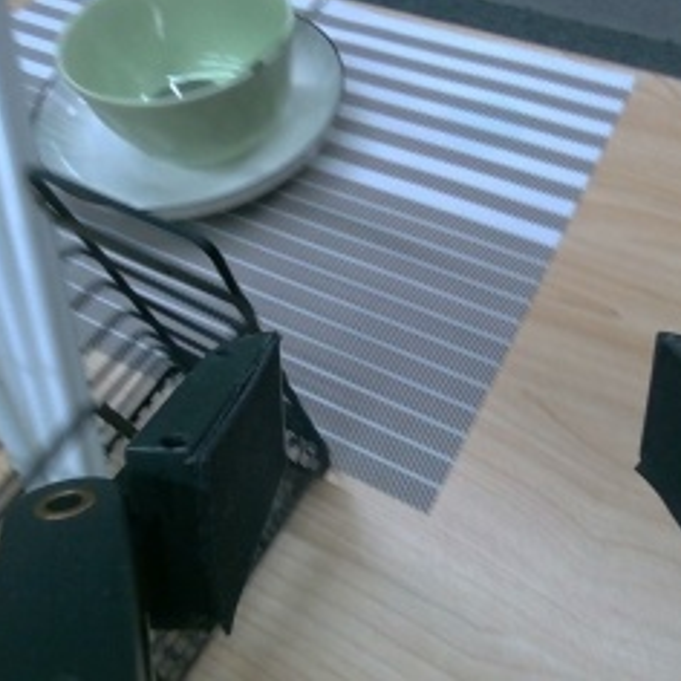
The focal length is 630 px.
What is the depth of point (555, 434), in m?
0.27
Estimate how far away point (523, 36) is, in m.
1.36
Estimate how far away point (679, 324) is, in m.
0.29
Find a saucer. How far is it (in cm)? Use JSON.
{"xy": [168, 189], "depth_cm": 35.2}
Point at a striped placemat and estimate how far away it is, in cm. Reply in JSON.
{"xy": [388, 255], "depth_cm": 32.8}
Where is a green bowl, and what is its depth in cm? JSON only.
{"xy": [171, 56], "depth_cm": 37.5}
